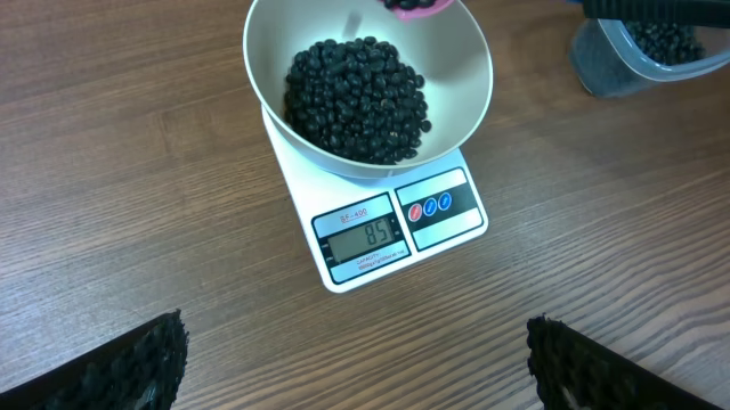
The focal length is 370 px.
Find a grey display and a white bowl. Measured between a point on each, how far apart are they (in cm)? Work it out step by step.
Grey display: at (371, 235), depth ≈ 29.5 cm
White bowl: at (439, 41), depth ≈ 29.6 cm
Gap in the image plane ≈ 16.5 cm
Depth gap = 29.6 - 29.5 = 0.1 cm
Total distance = sqrt(gap in the image plane^2 + depth gap^2) = sqrt(16.5^2 + 0.1^2) = 16.5 cm
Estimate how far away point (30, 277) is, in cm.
25.8
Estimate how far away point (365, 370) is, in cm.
28.5
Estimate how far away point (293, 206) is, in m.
0.309
